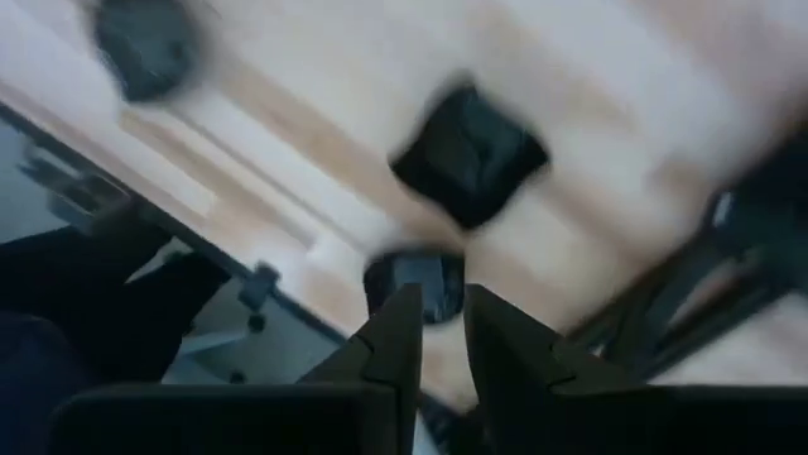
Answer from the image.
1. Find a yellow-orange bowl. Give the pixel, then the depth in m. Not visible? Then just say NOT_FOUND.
NOT_FOUND
